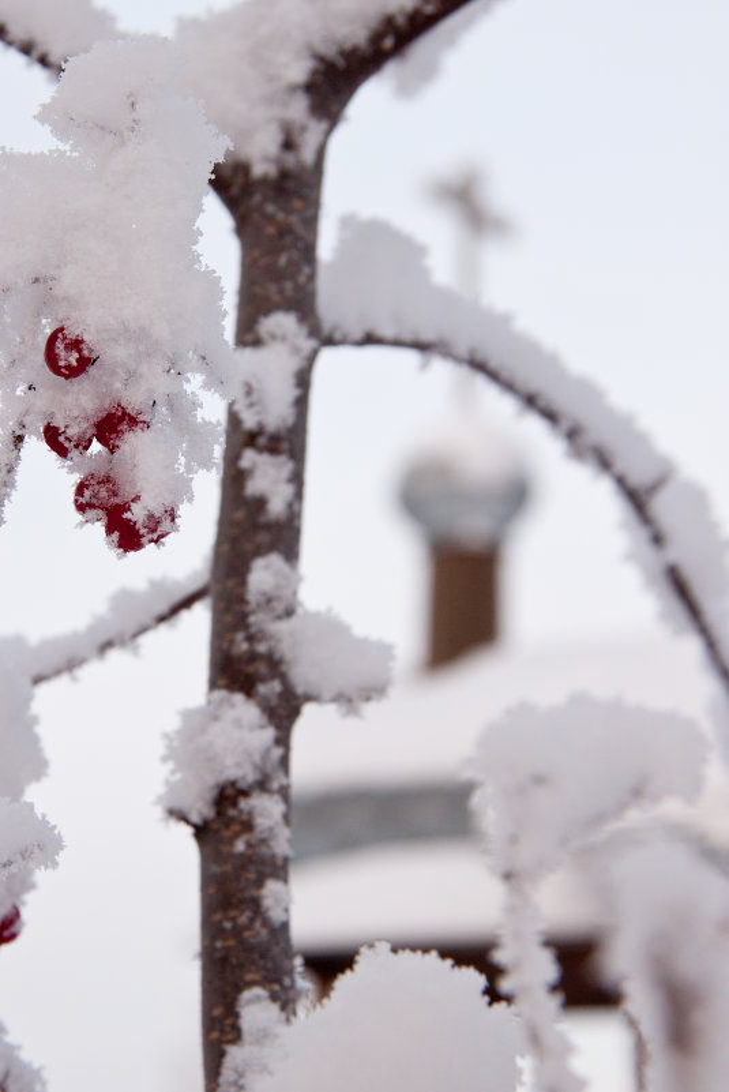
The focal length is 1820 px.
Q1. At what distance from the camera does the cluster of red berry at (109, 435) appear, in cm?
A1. Around 26.4 centimeters

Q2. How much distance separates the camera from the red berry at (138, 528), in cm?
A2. Around 26.5 centimeters

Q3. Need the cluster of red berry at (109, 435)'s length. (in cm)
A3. Around 3.4 centimeters

